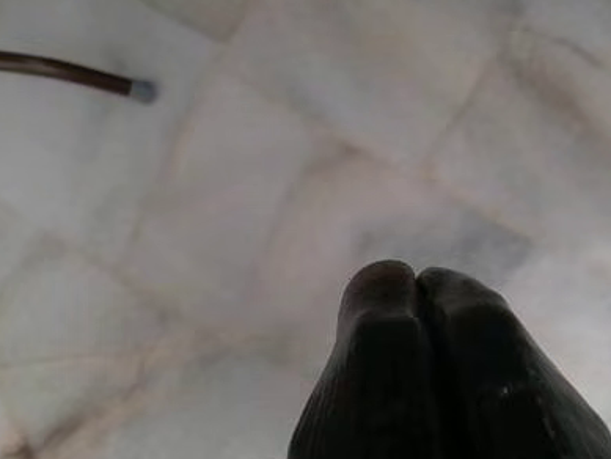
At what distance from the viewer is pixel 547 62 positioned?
674 millimetres

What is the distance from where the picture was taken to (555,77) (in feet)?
2.197

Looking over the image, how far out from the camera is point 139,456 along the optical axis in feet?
2.254

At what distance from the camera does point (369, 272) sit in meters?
0.093

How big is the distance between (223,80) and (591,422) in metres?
0.728

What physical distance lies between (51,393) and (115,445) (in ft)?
0.314

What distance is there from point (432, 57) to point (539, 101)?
126mm

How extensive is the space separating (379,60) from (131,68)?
0.997ft

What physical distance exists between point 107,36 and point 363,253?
0.430 metres

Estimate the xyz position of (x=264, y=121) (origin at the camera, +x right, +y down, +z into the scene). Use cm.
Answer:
(-4.5, -12.1, 73.0)

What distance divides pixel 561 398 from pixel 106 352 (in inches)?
27.85

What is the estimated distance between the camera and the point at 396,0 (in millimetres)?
725

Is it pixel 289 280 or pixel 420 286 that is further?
pixel 289 280

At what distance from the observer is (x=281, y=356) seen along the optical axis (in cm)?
67.7

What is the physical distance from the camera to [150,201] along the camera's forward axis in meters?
0.740

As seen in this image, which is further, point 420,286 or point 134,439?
point 134,439

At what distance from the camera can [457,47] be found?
0.697 metres

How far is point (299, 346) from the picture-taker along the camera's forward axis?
0.675m

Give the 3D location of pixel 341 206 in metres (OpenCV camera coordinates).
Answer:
(0.041, -0.024, 0.692)

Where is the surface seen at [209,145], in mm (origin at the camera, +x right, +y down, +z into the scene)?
(-108, -95, 739)
